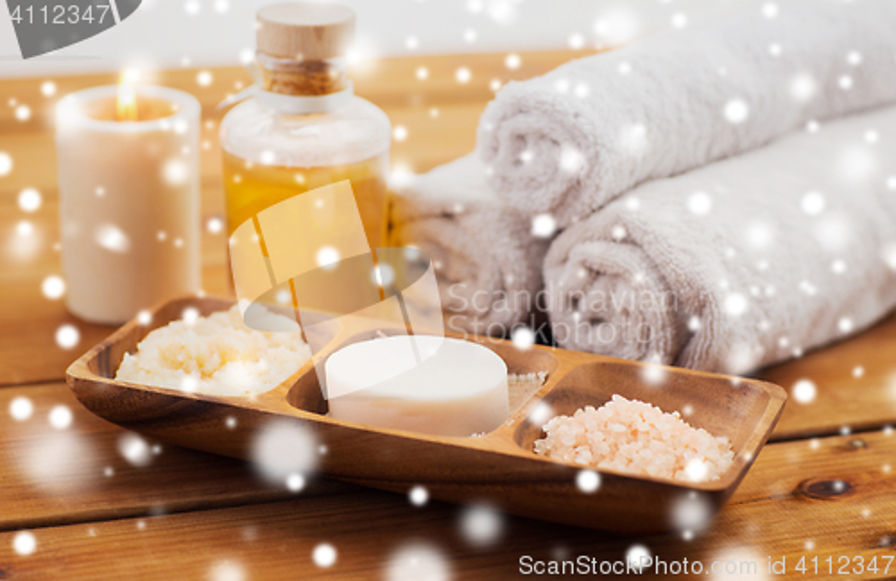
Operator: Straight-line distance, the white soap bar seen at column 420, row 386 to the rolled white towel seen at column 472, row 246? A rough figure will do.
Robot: Just about 15 centimetres.
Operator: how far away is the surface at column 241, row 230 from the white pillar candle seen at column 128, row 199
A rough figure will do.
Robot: That's roughly 6 centimetres.
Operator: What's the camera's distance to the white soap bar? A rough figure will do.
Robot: 59 centimetres, roughly.
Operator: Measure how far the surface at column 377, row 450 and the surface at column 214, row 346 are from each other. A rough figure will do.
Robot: Just about 11 centimetres.
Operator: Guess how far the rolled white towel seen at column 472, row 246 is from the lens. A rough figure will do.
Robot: 72 centimetres.
